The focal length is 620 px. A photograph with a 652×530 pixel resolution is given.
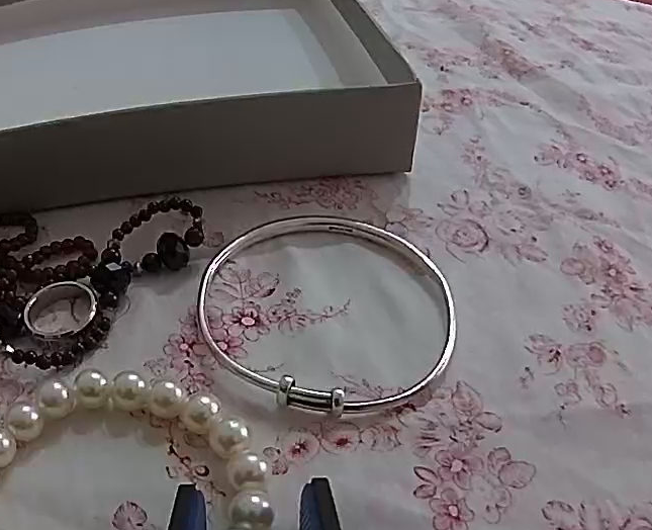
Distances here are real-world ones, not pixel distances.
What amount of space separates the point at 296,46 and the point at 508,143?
11.9 cm

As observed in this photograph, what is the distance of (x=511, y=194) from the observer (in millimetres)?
211

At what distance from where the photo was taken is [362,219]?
195mm

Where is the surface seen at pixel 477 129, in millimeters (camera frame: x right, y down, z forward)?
(61, -55, 243)

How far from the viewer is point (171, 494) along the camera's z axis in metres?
0.123

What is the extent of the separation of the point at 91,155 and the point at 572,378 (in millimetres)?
153

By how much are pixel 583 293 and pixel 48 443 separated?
0.153 m

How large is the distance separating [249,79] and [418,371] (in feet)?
0.544

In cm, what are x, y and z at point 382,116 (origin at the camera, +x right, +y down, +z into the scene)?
(1.9, -4.7, 19.6)

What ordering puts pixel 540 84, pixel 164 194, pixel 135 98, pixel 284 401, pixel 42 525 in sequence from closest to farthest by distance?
pixel 42 525 → pixel 284 401 → pixel 164 194 → pixel 135 98 → pixel 540 84

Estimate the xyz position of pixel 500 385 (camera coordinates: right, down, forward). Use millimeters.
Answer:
(44, 29, 149)

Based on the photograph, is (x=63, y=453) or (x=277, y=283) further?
(x=277, y=283)

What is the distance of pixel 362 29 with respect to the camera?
25.1 centimetres

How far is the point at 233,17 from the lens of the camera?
0.326 meters

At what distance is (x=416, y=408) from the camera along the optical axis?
14.4cm

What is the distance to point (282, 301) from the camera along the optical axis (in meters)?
0.167

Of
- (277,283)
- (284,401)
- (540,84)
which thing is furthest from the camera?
(540,84)

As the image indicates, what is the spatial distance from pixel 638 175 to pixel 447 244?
0.105m

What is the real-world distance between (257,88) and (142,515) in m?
0.189

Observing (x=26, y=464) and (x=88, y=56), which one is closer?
(x=26, y=464)

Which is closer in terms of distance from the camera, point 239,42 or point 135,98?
point 135,98

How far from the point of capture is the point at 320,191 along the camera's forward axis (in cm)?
20.5

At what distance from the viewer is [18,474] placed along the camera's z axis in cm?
12.3
